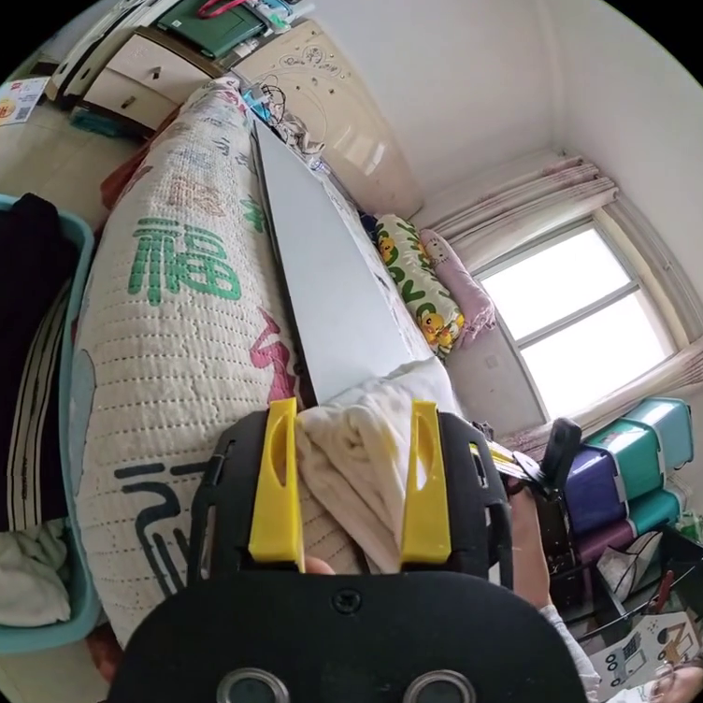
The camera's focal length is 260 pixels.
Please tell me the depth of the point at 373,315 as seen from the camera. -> ~682 millimeters
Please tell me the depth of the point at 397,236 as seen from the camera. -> ~2193 millimeters
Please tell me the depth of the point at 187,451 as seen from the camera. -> ~137 millimeters
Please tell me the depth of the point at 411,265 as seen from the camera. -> ~2072 millimeters
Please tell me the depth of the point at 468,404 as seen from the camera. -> ~2395 millimeters
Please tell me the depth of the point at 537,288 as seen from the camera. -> ~2554 millimeters
